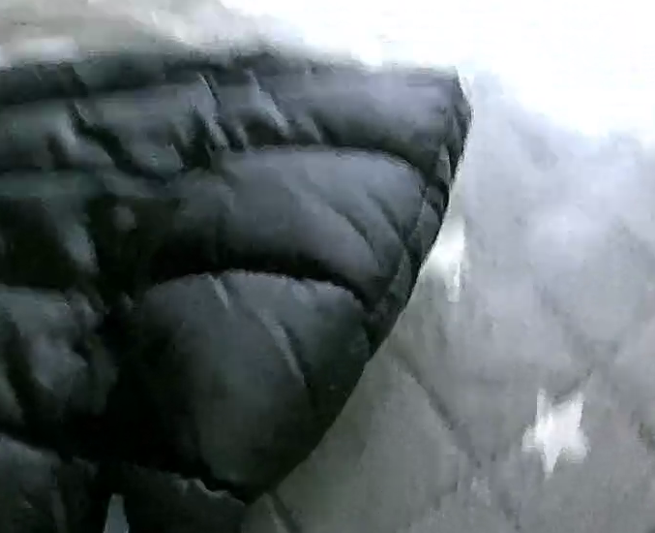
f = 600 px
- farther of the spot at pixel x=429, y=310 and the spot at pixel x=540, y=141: the spot at pixel x=540, y=141
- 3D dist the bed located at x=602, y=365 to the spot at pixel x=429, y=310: 6.8 centimeters
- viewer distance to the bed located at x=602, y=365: 19.5 centimeters
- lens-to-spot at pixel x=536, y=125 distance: 25.2 centimeters
